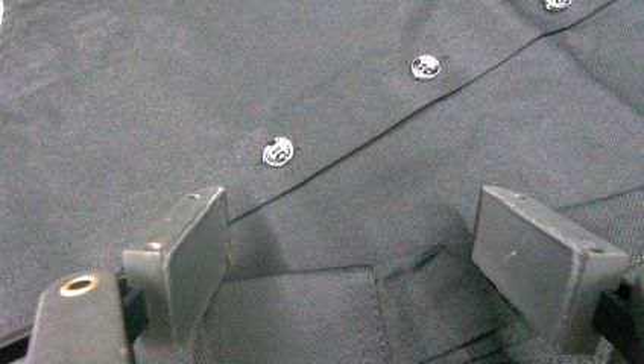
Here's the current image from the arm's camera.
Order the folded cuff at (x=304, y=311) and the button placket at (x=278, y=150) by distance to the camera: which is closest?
Going with the folded cuff.
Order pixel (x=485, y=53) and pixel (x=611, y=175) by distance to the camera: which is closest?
Going with pixel (x=611, y=175).
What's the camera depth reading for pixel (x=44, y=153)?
12.9 cm from the camera.
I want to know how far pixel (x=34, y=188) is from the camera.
The depth is 12.3 cm.
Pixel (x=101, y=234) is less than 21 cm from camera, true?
Yes.
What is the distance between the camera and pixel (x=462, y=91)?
Roughly 12.0 cm.
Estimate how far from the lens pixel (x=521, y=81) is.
11.9 cm or so.
